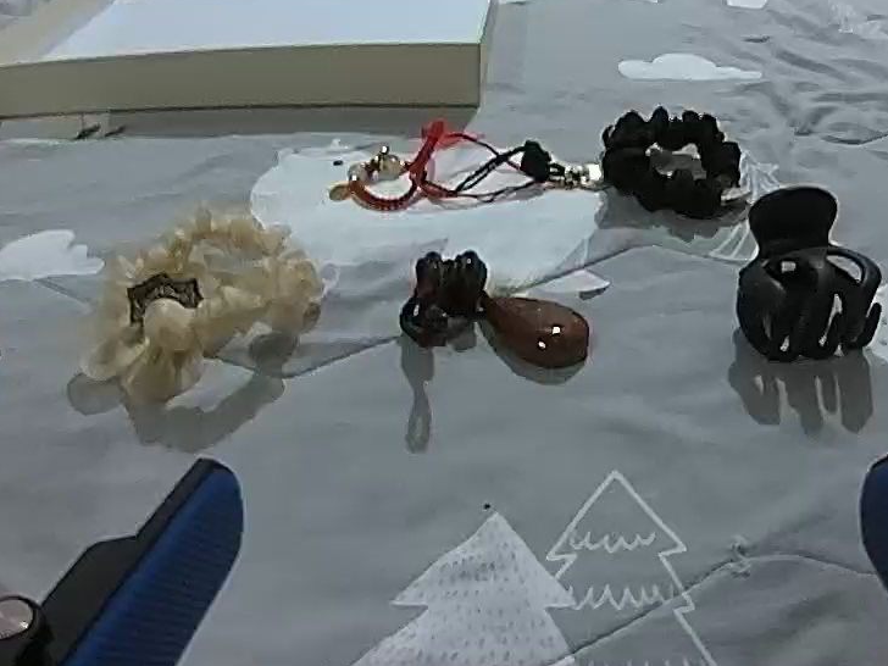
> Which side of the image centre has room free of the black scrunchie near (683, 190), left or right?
left
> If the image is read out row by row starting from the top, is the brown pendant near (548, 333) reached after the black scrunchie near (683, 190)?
yes
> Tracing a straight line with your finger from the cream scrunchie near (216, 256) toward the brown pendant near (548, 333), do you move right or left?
right
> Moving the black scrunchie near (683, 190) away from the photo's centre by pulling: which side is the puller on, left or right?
right
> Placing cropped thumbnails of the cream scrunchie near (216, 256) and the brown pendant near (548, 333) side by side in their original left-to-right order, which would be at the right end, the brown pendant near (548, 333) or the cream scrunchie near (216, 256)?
the brown pendant
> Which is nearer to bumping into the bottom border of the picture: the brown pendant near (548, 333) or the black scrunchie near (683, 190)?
the brown pendant
